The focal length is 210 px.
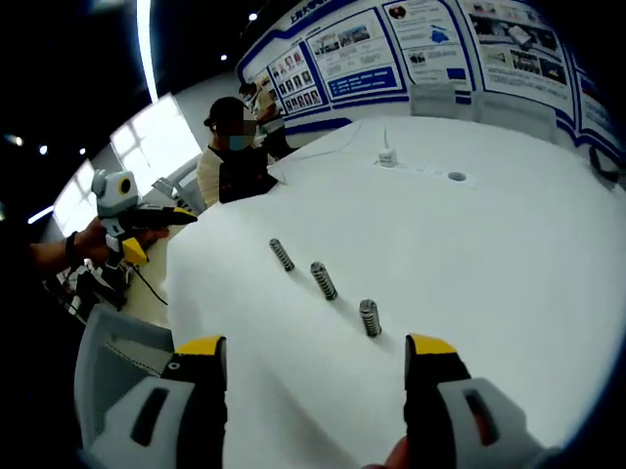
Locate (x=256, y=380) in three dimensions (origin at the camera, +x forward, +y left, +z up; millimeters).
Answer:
(185, 67, -155)

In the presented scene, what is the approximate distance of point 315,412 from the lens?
0.469 feet

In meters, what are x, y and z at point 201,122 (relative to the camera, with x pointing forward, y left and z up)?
(3.338, 2.470, 2.552)

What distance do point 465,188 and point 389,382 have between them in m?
0.34

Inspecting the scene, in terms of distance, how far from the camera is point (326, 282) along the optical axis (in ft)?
0.72

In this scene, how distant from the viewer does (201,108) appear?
3.21 meters

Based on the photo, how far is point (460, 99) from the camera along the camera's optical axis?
1.18 m

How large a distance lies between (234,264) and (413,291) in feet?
1.00

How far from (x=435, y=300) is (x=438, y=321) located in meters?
0.03

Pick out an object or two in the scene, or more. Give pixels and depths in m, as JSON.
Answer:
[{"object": "spring", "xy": [369, 317], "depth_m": 0.163}]

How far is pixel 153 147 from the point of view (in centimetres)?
287.5

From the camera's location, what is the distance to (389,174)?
0.42 meters

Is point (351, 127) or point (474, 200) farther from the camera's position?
point (351, 127)

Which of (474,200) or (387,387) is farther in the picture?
(474,200)

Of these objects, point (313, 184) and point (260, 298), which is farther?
point (313, 184)

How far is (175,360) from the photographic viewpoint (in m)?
0.07

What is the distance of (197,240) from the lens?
1.692 feet

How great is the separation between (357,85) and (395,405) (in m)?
2.71
